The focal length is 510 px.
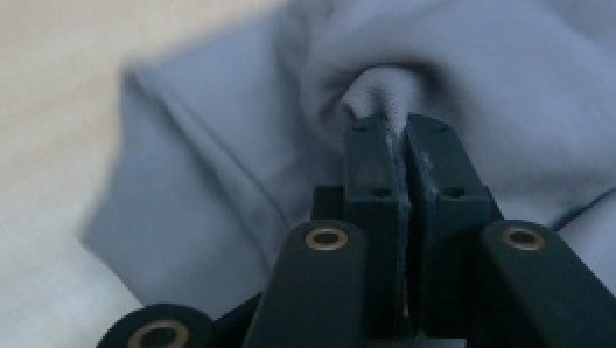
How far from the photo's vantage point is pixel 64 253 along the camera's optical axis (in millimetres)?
146

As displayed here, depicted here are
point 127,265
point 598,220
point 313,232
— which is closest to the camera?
point 313,232

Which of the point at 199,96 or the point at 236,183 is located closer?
the point at 236,183

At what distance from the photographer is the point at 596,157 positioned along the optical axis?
0.10 meters

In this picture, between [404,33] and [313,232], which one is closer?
[313,232]

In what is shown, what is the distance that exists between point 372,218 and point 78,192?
107 mm

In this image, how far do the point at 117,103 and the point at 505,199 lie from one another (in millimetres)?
120

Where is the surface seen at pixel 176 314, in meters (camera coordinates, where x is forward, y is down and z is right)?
(0.065, 0.017, -0.016)

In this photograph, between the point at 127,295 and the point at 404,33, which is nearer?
the point at 404,33

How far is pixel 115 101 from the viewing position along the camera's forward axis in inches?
6.44

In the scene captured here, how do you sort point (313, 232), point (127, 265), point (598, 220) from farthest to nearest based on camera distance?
point (127, 265) → point (598, 220) → point (313, 232)

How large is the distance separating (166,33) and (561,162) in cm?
13.1

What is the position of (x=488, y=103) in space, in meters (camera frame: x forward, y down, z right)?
(0.102, -0.015, 0.038)

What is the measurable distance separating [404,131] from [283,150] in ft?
0.14

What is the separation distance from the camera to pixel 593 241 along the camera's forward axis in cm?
10.8

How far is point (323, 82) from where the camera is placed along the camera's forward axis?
0.12m

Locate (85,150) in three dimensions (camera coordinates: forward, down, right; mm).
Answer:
(157, -7, -67)

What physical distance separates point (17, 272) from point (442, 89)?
0.12 meters

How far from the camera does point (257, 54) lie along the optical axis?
0.16 m

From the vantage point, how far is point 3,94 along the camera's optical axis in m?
0.17

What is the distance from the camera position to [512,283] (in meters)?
0.06

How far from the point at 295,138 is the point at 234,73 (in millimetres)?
34

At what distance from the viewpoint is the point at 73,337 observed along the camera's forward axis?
5.43 inches
